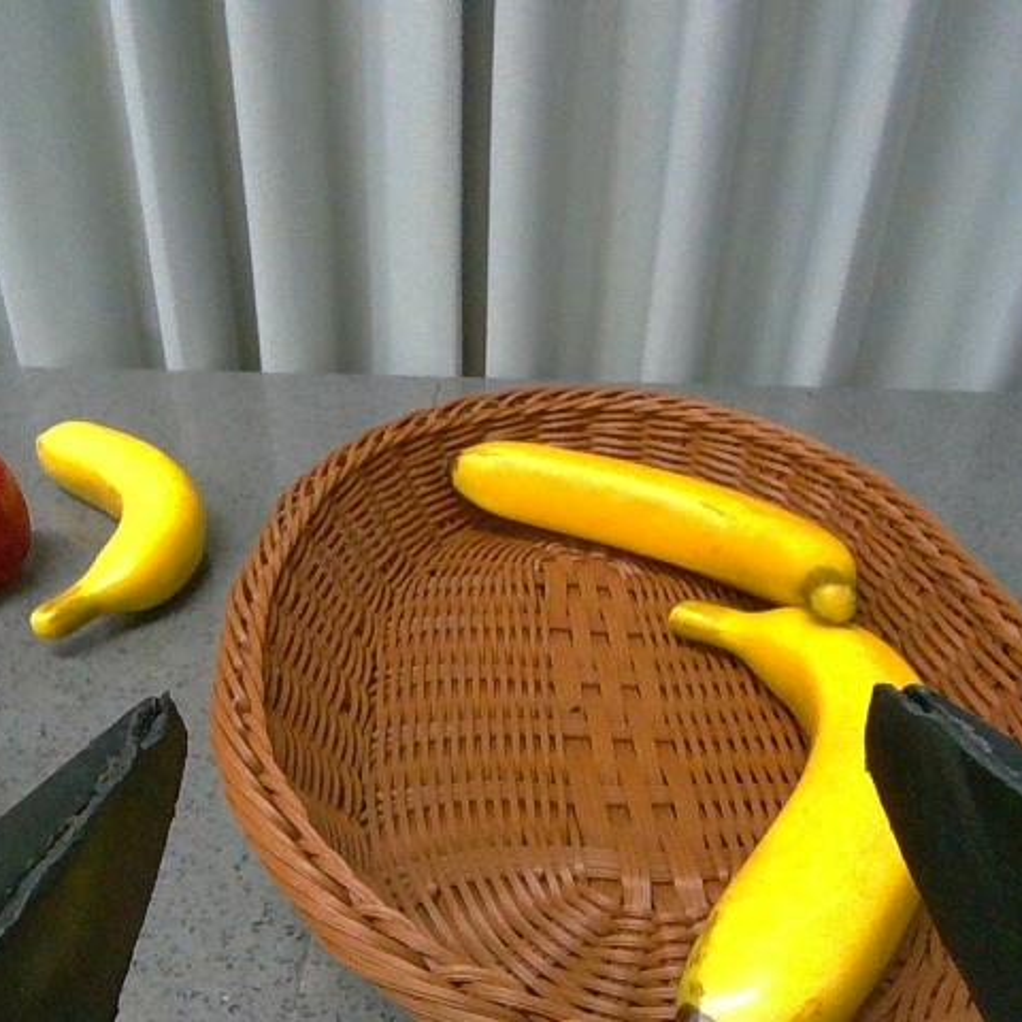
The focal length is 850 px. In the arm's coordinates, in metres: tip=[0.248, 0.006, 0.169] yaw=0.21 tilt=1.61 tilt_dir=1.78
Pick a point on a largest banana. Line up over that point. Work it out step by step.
Largest banana: pixel (801, 935)
Spot straight below the gripper: below the picture
Error right in the picture ≈ 0.075 m
Error up in the picture ≈ 0.048 m
Picture right, in the arm's axes = (cos(yaw), sin(yaw)) = (cos(0.21), sin(0.21)) = (0.978, 0.208)
Picture up, in the arm's axes = (-sin(yaw), cos(yaw)) = (-0.208, 0.978)
Move = error right * picture right + error up * picture up = 0.075 * (0.978, 0.208) + 0.048 * (-0.208, 0.978) = (0.063, 0.063) m
Goal = tip + move = (0.248, 0.006) + (0.063, 0.063) = (0.311, 0.069) m
Length of the move = sqrt(0.063^2 + 0.063^2) = 0.089 m
Lined up before the move (within 0.02 m)? 0.089 >= 0.02, so no
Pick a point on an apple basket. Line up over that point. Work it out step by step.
Apple basket: pixel (503, 786)
Spot straight below the gripper: below the picture
Error right in the picture ≈ 0.013 m
Error up in the picture ≈ 0.130 m
Picture right, in the arm's axes = (cos(yaw), sin(yaw)) = (cos(0.21), sin(0.21)) = (0.978, 0.208)
Picture up, in the arm's axes = (-sin(yaw), cos(yaw)) = (-0.208, 0.978)
Move = error right * picture right + error up * picture up = 0.013 * (0.978, 0.208) + 0.130 * (-0.208, 0.978) = (-0.014, 0.130) m
Goal = tip + move = (0.248, 0.006) + (-0.014, 0.130) = (0.234, 0.136) m
Length of the move = sqrt((-0.014)^2 + 0.130^2) = 0.131 m
Lined up before the move (within 0.02 m)? 0.131 >= 0.02, so no
